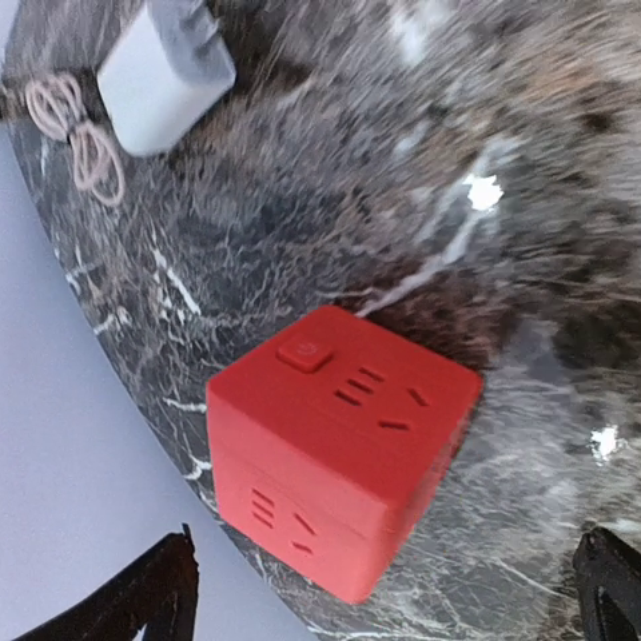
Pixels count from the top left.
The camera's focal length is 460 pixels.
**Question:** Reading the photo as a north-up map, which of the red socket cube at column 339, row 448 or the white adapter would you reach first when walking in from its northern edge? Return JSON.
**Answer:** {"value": "the white adapter"}

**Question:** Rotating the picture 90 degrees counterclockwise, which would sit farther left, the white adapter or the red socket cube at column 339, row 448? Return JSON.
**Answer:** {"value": "the white adapter"}

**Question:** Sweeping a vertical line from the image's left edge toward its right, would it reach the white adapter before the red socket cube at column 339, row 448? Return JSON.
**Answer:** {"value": "yes"}

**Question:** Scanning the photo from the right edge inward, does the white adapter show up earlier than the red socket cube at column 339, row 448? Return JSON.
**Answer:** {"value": "no"}

